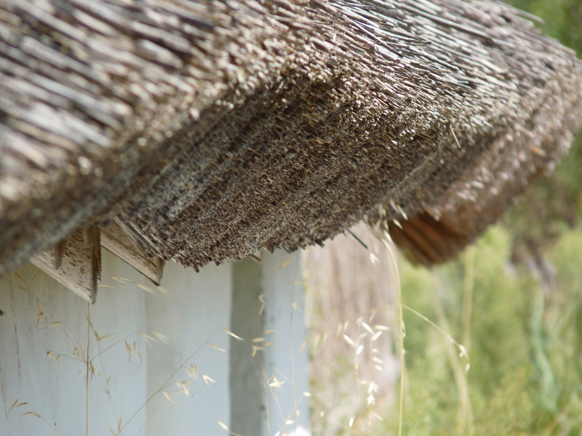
Ignore everything else; how wide is the wooden plank under eave at pixel <75, 262>?
=> It's about 0.12 m across.
